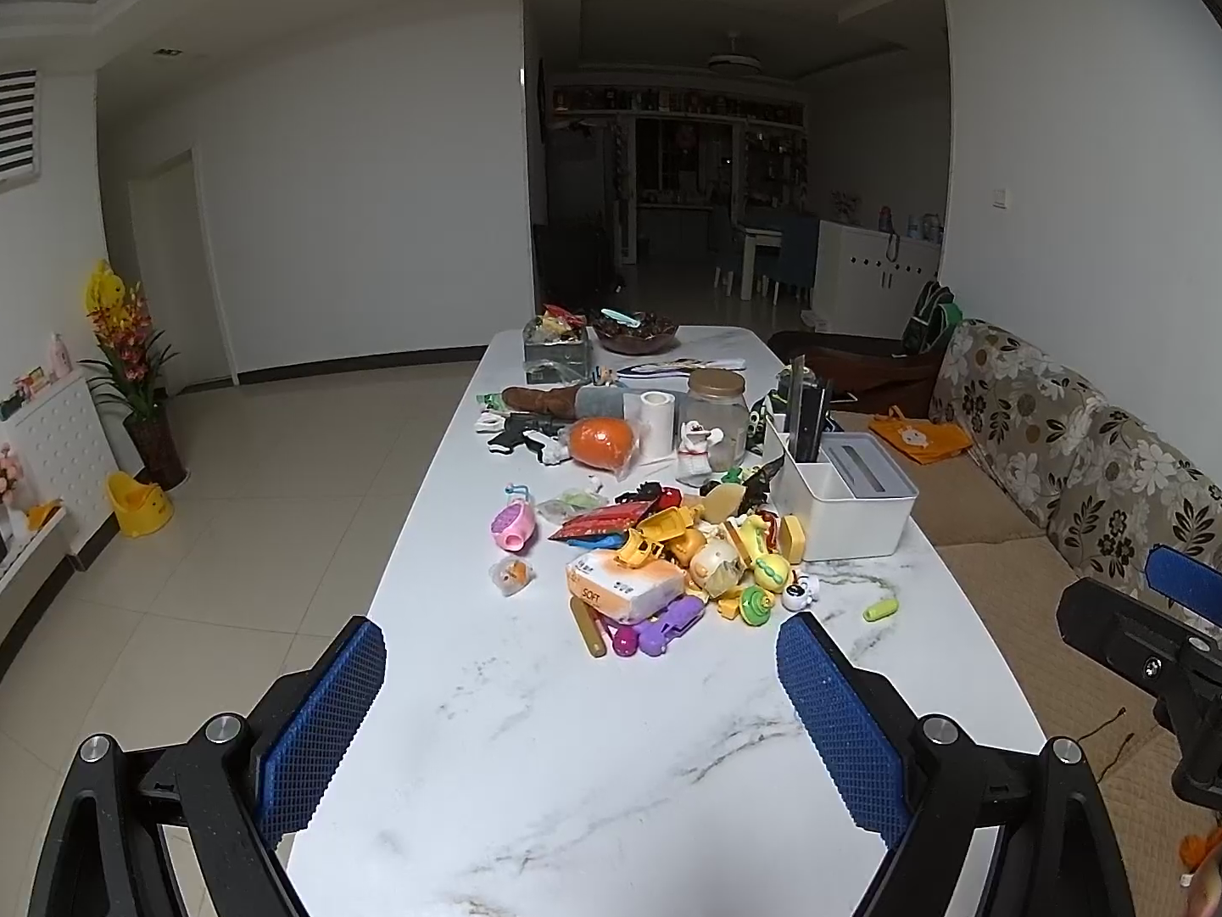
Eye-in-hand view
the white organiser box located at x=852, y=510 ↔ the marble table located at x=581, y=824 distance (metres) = 0.488
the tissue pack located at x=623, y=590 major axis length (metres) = 0.133
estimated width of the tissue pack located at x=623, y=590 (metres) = 0.062
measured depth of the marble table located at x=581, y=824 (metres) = 0.387
